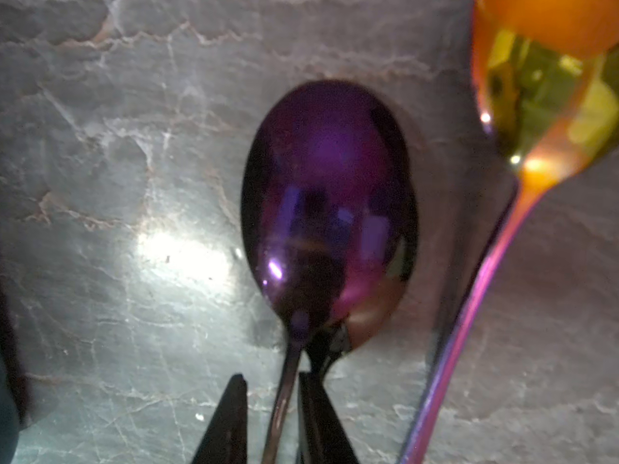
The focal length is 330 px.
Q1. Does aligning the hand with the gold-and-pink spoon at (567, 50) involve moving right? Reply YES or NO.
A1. YES.

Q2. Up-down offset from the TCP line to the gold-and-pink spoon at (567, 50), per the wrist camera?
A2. 3.3 inches up in the tool frame.

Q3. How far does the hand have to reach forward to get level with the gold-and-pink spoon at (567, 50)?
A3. Roughly 0.3 inches ahead of the tips.

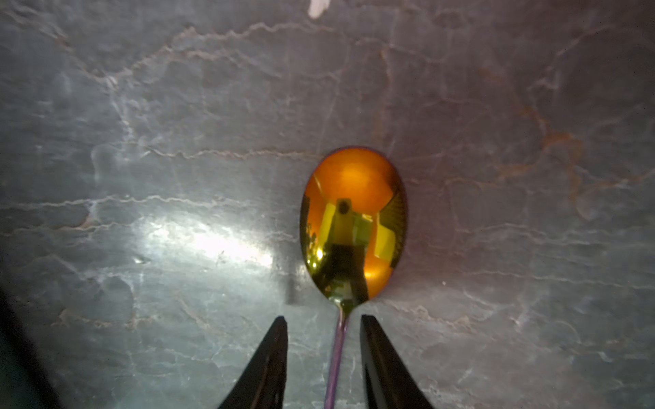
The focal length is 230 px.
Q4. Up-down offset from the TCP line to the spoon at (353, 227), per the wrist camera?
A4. 1.8 inches up in the tool frame.

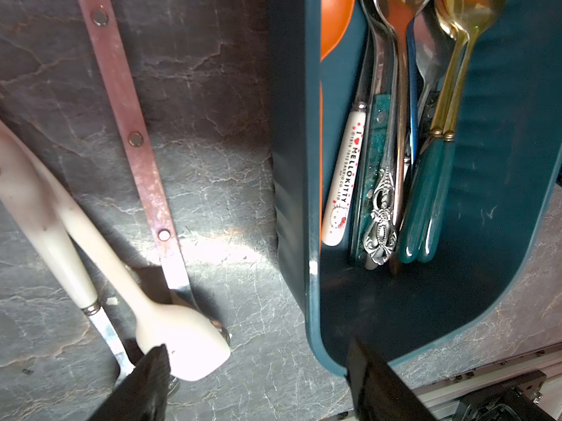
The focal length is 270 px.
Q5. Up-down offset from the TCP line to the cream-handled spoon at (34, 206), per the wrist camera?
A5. 1.4 inches up in the tool frame.

